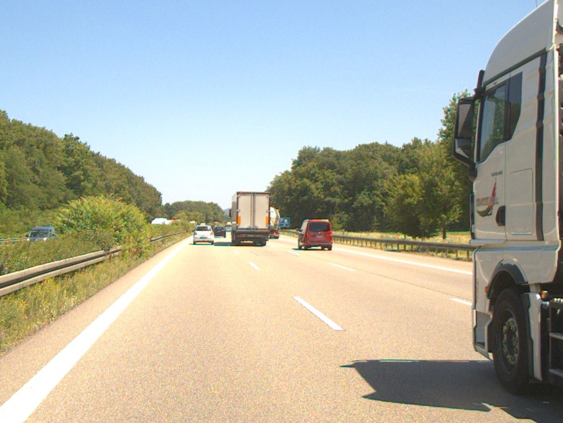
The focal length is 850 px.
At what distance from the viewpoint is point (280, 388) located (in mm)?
8041

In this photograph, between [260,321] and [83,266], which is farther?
[83,266]

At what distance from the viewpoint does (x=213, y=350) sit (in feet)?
33.7

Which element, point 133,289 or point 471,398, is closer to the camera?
point 471,398

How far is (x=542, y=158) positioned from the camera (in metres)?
7.67

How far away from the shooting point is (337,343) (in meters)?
11.3

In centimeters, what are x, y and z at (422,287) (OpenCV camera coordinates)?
(346, 180, 2133)

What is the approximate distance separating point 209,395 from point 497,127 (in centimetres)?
359

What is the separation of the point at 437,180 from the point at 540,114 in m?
62.5

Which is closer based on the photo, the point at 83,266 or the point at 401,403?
the point at 401,403

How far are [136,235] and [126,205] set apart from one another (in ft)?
6.70

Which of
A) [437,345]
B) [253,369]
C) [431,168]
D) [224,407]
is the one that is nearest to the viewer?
[224,407]

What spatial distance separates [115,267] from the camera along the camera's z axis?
26.8m

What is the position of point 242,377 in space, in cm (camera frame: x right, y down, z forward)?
(-39, 159, 852)

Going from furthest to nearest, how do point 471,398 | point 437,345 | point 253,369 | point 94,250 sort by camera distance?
point 94,250
point 437,345
point 253,369
point 471,398

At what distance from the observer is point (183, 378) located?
27.7 ft

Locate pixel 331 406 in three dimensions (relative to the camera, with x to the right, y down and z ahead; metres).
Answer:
(0.42, 1.56, 7.18)

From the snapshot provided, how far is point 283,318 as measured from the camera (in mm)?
14033

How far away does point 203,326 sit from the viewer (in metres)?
12.7

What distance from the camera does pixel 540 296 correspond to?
25.5ft

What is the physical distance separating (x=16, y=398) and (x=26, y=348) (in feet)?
9.95

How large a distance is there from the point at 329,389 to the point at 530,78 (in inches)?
132

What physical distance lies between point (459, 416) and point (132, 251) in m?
26.9
